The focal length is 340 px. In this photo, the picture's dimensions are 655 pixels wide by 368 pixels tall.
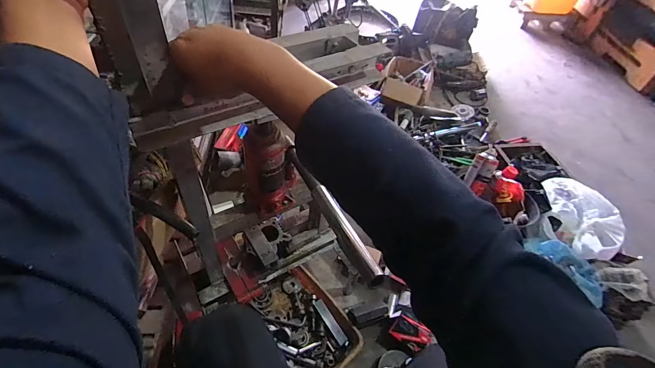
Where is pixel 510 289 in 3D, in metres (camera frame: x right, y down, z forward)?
(0.132, 0.077, 0.262)

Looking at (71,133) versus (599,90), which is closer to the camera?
(71,133)

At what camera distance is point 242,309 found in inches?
25.76

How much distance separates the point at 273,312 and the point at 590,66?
98.14 inches

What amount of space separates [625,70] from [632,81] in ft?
0.274

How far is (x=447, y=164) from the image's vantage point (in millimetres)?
1446

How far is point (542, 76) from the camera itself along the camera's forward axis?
2080 millimetres

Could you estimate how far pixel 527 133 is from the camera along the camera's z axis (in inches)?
73.87

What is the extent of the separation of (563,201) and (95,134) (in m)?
1.235

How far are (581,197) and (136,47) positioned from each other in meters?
1.269

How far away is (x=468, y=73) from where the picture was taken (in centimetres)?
199.5

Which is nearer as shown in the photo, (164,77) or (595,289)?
(164,77)

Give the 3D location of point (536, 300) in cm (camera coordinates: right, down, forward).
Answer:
(15.0, 8.3, 26.0)

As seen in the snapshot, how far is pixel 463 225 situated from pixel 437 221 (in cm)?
2.0

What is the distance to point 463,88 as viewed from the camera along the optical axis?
1.943m

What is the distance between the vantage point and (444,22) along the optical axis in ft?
6.875

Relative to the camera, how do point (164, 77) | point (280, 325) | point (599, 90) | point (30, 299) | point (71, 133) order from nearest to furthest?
1. point (30, 299)
2. point (71, 133)
3. point (164, 77)
4. point (280, 325)
5. point (599, 90)

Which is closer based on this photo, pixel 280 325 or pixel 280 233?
pixel 280 233

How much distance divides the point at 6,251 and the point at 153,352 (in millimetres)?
722

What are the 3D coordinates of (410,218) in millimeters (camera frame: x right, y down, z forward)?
(67, 28, 287)

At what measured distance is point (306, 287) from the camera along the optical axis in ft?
3.400

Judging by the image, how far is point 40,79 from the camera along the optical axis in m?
0.257

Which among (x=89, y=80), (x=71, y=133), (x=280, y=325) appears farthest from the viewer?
(x=280, y=325)
